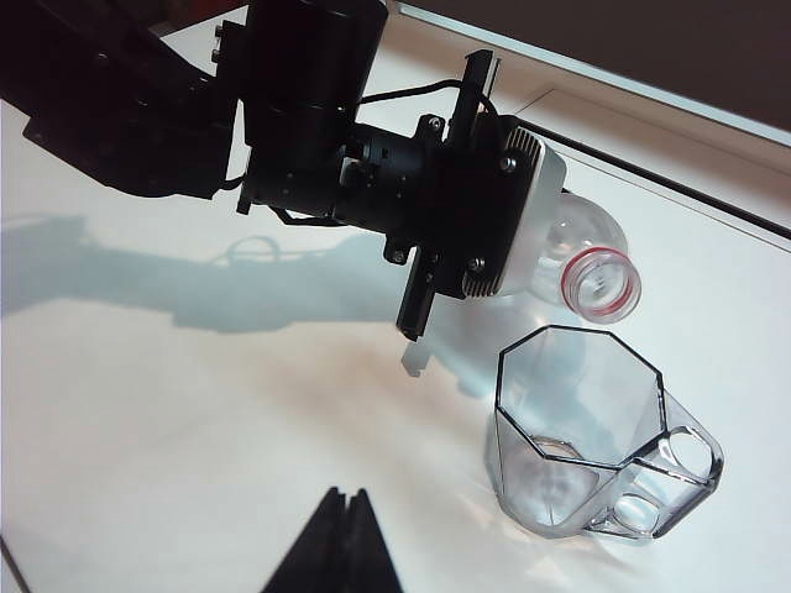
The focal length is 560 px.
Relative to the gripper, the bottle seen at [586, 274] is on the right.
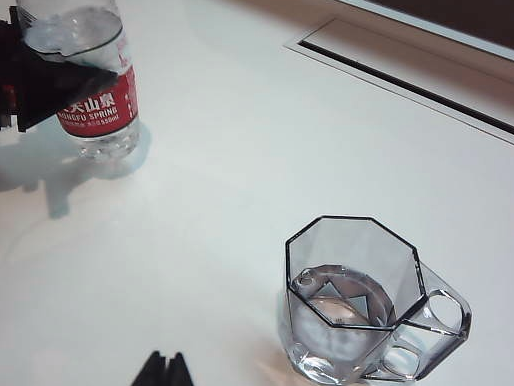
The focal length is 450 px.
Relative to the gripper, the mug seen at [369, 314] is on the right.
